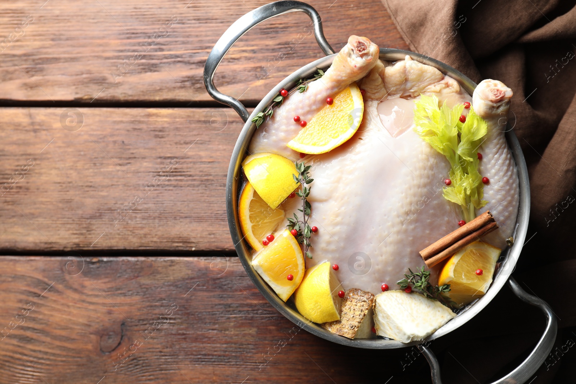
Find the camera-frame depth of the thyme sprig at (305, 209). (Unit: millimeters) 496 mm
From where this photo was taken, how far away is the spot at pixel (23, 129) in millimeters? 613 mm
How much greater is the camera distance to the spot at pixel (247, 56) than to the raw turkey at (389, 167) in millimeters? 119 mm
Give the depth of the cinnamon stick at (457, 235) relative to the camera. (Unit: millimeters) 483 mm
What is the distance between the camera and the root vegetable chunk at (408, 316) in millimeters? 479 mm
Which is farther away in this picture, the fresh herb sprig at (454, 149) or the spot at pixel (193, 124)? The spot at pixel (193, 124)
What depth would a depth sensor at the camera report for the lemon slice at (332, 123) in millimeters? 493 mm
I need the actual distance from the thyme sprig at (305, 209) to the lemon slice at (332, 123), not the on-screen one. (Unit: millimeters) 90 mm
